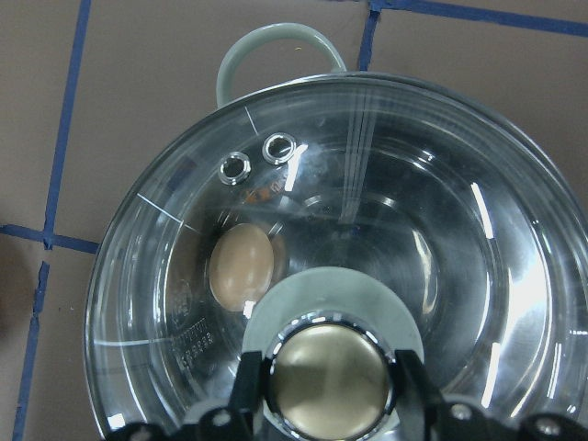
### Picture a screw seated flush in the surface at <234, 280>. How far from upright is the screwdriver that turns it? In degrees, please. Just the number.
20

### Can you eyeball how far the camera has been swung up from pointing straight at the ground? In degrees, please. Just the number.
8

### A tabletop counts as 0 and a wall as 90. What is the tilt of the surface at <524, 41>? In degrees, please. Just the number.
0

